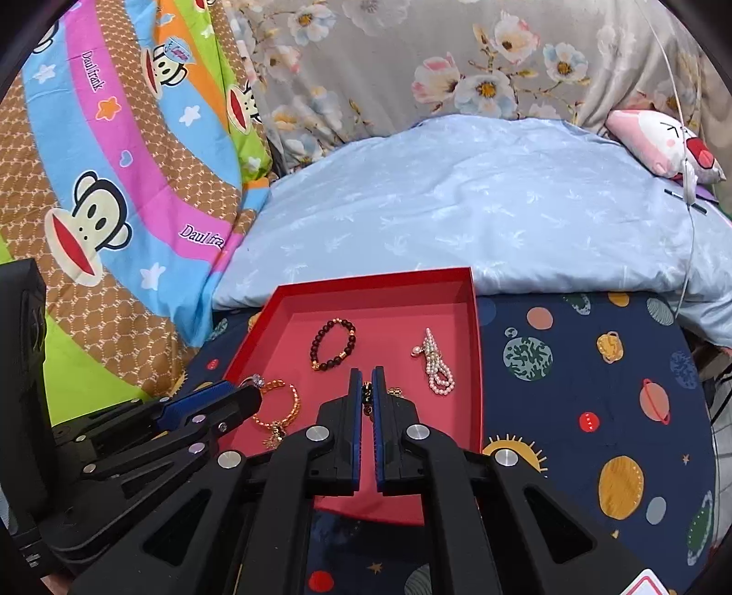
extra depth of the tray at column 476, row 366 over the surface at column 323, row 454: 5.4 inches
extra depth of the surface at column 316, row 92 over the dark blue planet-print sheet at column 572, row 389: 23.5 inches
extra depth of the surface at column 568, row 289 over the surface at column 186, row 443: 7.1 inches
